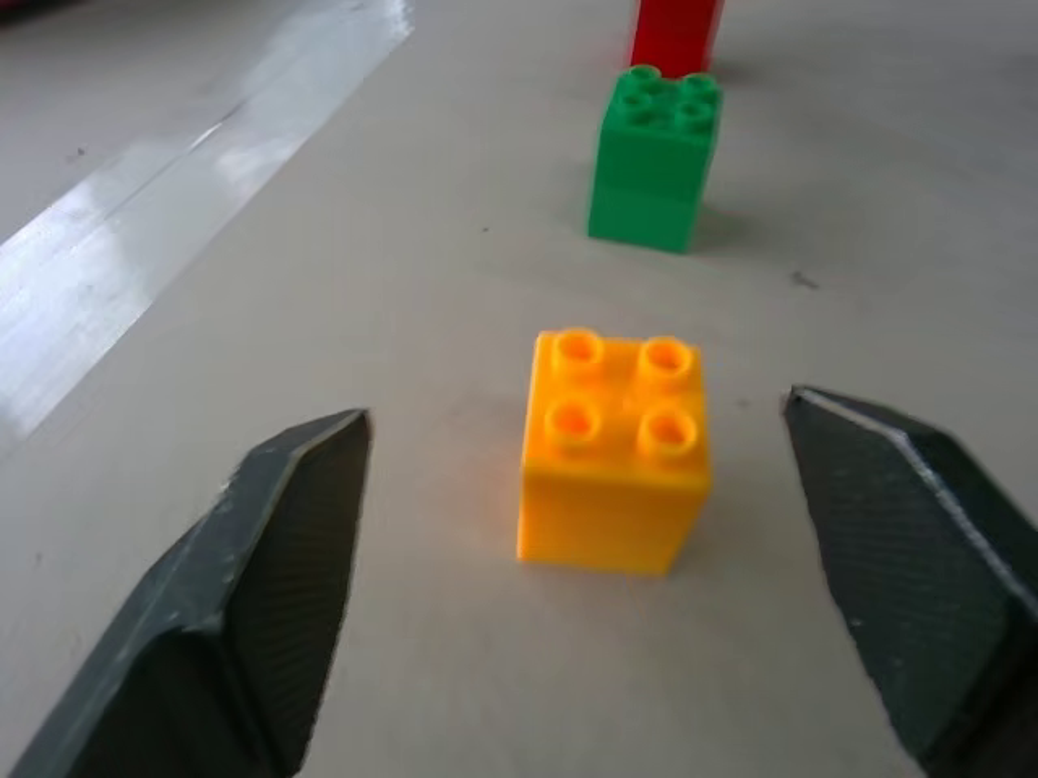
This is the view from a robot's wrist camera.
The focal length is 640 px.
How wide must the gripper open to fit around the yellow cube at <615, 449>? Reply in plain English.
Somewhere near 3.0 centimeters.

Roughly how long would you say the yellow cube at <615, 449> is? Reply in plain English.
Around 4.6 centimeters long.

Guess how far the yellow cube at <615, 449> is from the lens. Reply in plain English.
Maybe 10.7 centimeters.

